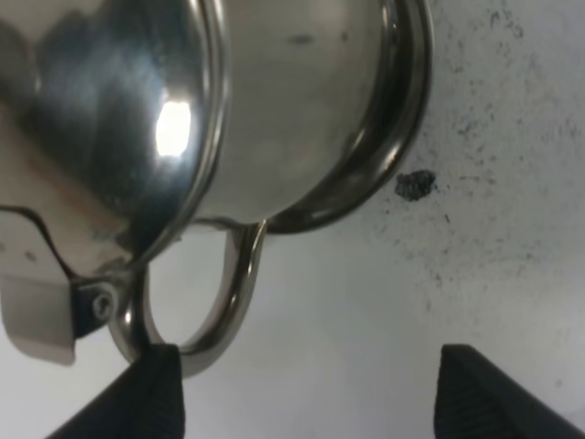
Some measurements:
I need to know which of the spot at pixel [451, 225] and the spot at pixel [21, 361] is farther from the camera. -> the spot at pixel [21, 361]
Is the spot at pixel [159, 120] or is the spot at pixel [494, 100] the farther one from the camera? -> the spot at pixel [494, 100]
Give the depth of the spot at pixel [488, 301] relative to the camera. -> approx. 0.158 m
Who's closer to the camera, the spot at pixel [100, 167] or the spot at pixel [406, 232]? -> the spot at pixel [100, 167]
